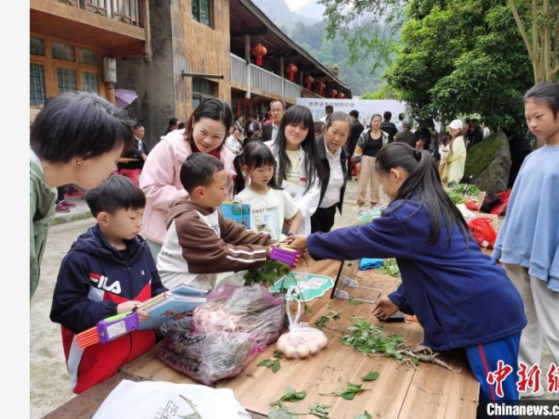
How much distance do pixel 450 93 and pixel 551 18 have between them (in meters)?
3.24

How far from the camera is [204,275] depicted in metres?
2.46

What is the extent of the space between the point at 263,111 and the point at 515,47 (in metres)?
12.3

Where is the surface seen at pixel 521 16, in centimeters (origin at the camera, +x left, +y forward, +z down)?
(-535, 925, -426)

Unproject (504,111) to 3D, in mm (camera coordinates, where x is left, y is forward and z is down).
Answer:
(-5659, 10556, -2453)

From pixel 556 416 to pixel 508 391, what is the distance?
810mm

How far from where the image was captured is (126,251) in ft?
6.85

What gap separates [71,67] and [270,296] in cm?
901

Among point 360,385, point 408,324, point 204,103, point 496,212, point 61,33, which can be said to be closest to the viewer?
point 360,385

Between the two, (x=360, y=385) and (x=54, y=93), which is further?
(x=54, y=93)

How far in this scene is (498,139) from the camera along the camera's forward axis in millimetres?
10574

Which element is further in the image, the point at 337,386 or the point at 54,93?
the point at 54,93

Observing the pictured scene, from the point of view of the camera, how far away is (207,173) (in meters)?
2.31

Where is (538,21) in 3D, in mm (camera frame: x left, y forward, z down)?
(-4064, 6571, -2956)

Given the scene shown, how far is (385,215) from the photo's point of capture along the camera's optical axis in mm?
2023

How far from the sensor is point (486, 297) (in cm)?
190

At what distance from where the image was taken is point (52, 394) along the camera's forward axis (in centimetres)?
299

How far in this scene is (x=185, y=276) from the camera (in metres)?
2.35

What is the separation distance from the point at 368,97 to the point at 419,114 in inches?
1058

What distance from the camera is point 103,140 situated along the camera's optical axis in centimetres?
149

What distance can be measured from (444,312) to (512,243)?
3.70ft

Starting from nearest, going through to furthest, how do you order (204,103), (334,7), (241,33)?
1. (204,103)
2. (334,7)
3. (241,33)
